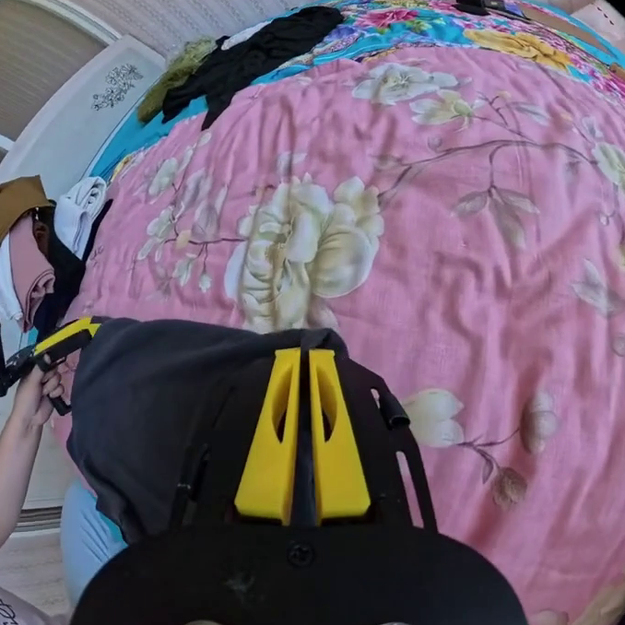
The spot at (x=359, y=451) has a depth from the camera of 6.7 centimetres.
Measured from the camera, the spot at (x=281, y=206) is 24.5 centimetres away.
distance from the spot at (x=356, y=152) to the spot at (x=475, y=170) is roughly 10.8 centimetres
Going straight from the spot at (x=359, y=451) to the spot at (x=266, y=171) covers 28.9 centimetres.
